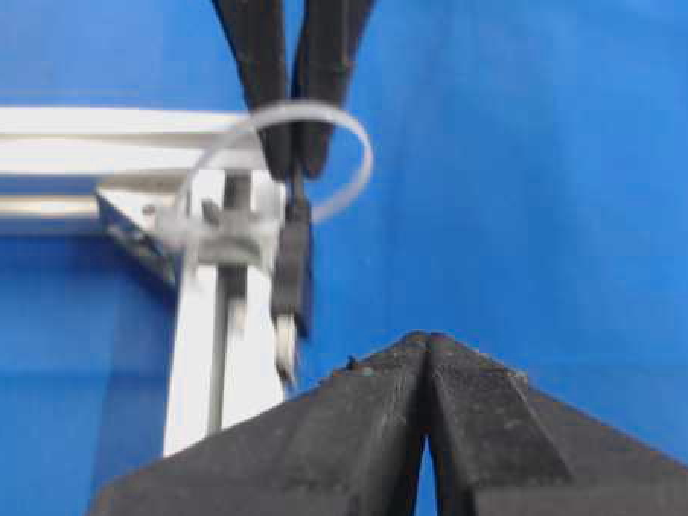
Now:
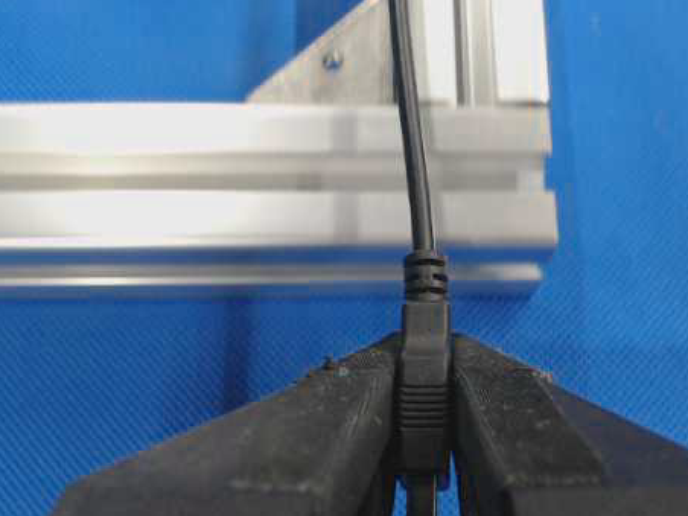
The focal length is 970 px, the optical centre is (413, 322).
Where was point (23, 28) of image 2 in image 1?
out of view
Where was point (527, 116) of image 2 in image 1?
out of view
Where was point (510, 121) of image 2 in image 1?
out of view
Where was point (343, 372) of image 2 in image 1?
on the gripper
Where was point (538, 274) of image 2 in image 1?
out of view
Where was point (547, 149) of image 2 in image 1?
out of view
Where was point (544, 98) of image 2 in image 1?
out of view
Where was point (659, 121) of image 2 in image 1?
out of view
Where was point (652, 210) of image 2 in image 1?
out of view
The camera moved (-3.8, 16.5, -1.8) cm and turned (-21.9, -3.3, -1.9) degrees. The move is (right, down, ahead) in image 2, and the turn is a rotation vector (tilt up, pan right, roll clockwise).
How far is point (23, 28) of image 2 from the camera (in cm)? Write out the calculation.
Same point in image 1: out of view, so can't triangulate
Estimated depth ≈ 22.3 cm
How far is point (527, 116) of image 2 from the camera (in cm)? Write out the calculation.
Same point in image 1: out of view, so can't triangulate
Estimated depth ≈ 19.2 cm
